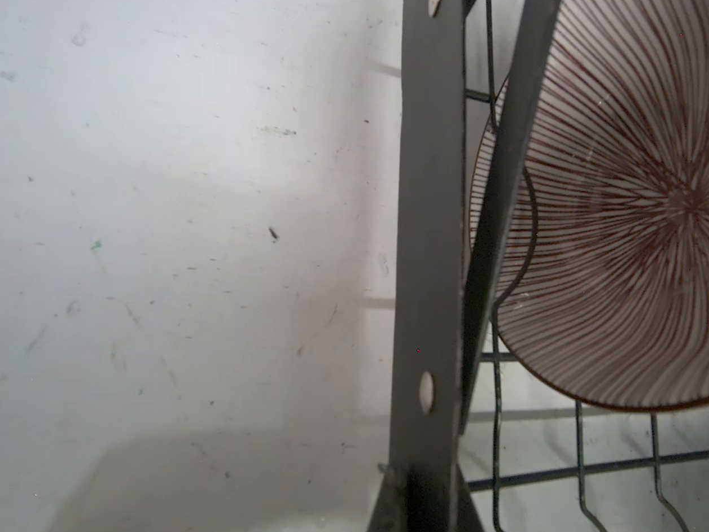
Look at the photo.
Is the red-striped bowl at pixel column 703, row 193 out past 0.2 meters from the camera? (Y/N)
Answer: N
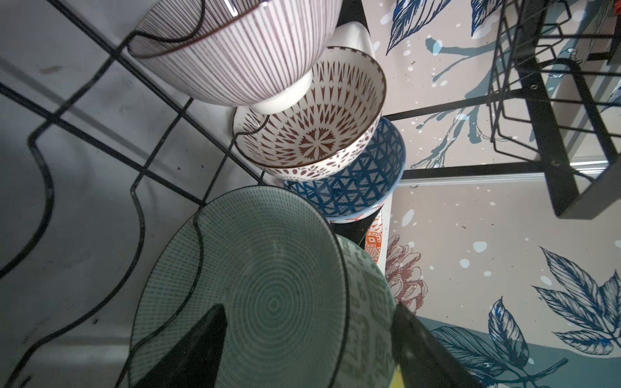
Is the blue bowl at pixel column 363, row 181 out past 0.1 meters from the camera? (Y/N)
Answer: Y
